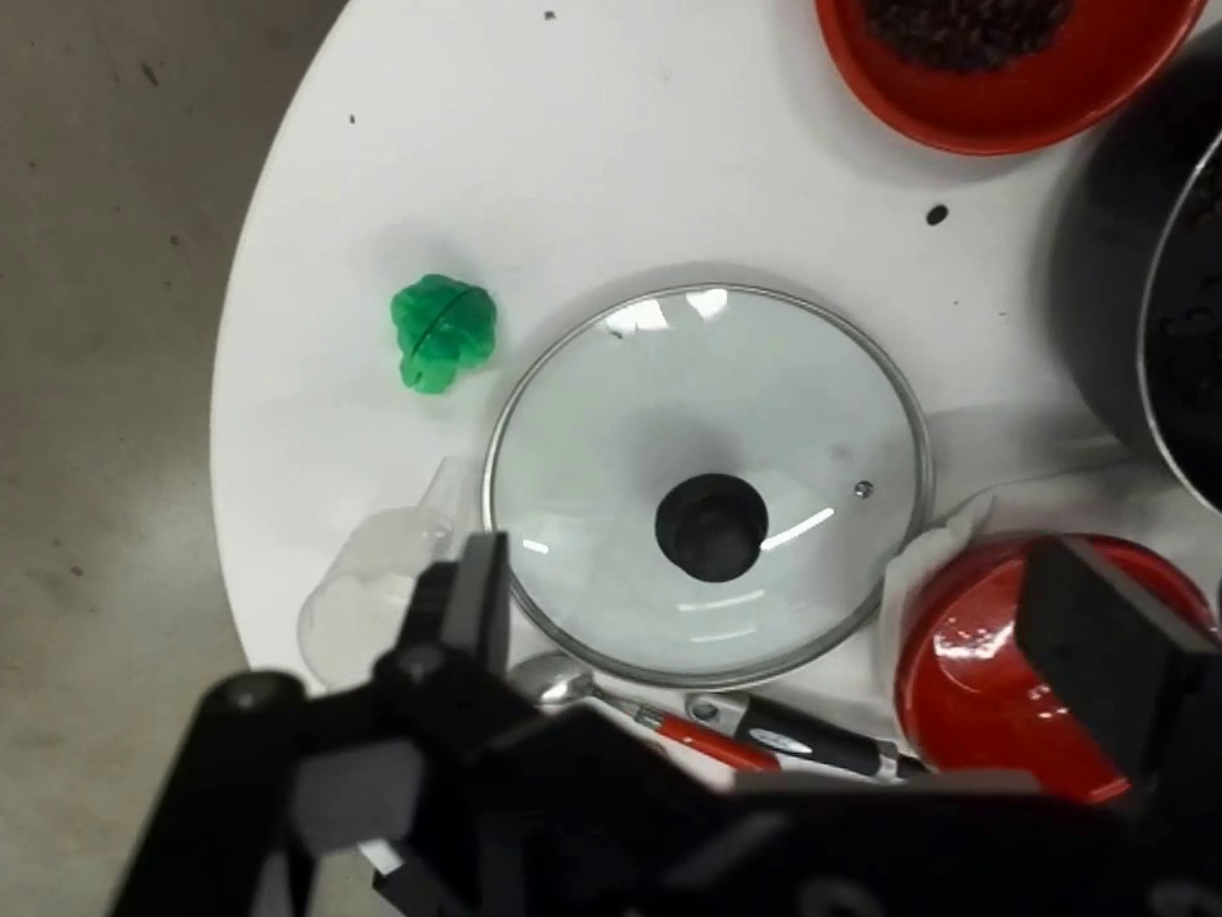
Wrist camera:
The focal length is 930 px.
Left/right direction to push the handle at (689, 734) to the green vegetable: left.
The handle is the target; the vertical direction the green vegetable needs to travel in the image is down.
